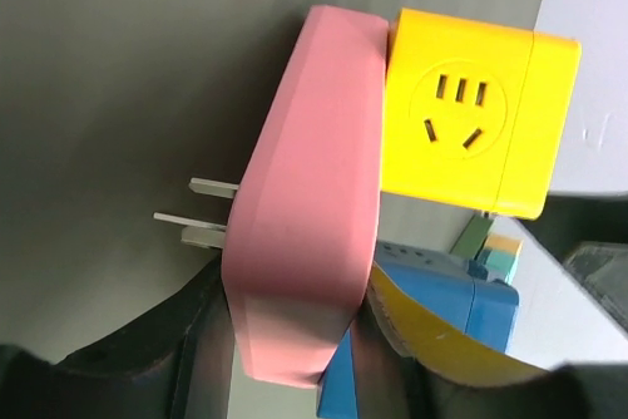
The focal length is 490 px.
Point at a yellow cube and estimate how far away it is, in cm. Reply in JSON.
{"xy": [478, 93], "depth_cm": 15.2}
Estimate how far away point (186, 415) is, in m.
0.079
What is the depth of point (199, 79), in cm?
15.9
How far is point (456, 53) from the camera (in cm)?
15.0
